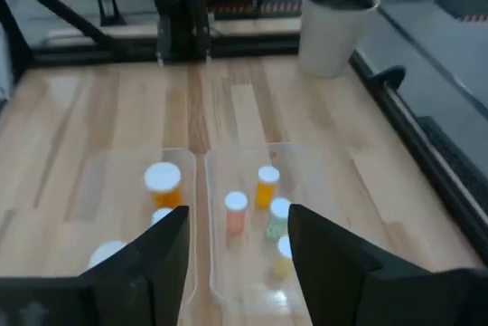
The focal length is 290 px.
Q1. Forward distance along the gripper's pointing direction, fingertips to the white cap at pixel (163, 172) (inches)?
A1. 9.4

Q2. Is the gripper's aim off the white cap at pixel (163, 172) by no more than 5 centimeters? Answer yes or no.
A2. no

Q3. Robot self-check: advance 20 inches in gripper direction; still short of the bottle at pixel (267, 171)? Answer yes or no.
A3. no

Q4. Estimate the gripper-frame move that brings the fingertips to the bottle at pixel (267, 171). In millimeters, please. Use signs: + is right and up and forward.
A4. (+71, -80, +242)

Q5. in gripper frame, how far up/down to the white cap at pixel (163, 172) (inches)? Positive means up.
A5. -3.1

